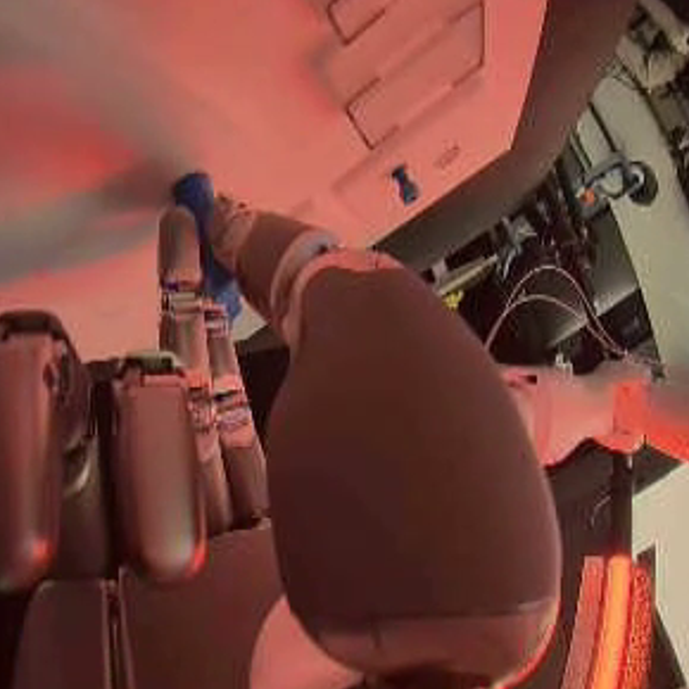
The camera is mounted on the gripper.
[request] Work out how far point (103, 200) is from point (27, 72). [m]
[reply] Estimated: 0.060 metres.
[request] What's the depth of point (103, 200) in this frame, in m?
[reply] Looks like 0.103 metres.
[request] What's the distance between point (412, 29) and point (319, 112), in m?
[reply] Just about 0.055 metres.
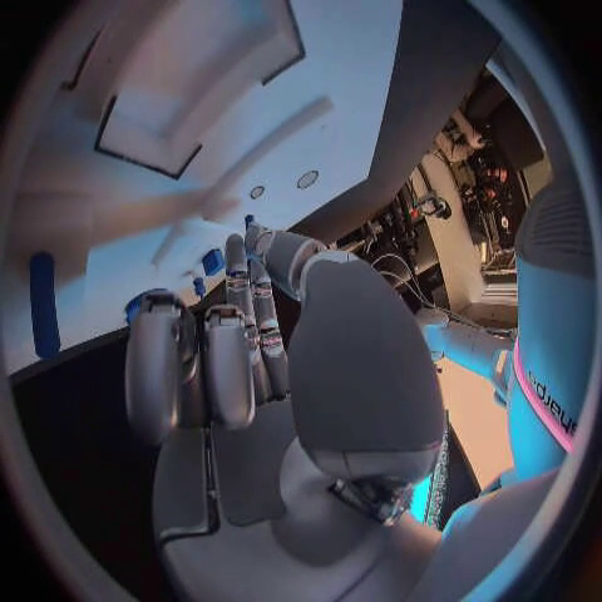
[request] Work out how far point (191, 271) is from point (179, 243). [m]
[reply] Estimated: 0.064 metres.
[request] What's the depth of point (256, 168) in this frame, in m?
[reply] Looks like 0.104 metres.
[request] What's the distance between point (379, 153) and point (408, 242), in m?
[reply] Just about 0.466 metres.
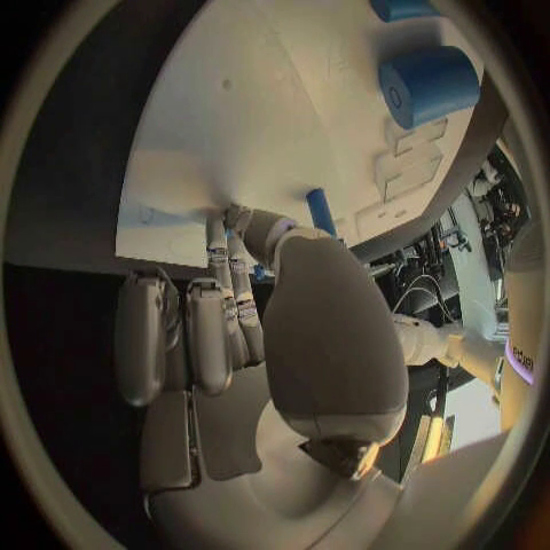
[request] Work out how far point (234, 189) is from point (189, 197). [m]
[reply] Estimated: 0.036 metres.
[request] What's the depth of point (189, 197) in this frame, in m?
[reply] Looks like 0.106 metres.
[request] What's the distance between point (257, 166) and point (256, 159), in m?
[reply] Just about 0.005 metres.
